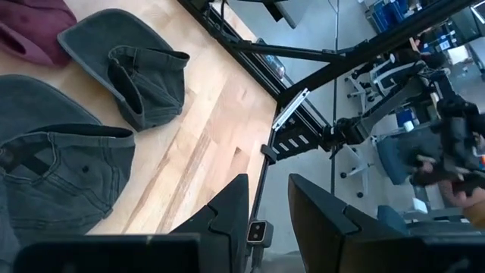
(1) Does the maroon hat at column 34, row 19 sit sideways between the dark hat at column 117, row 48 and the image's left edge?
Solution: yes
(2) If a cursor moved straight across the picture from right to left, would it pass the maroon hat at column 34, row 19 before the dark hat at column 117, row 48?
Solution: no
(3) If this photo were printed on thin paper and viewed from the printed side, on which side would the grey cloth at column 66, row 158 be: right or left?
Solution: left
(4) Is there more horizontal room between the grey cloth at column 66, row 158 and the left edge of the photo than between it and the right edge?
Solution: no
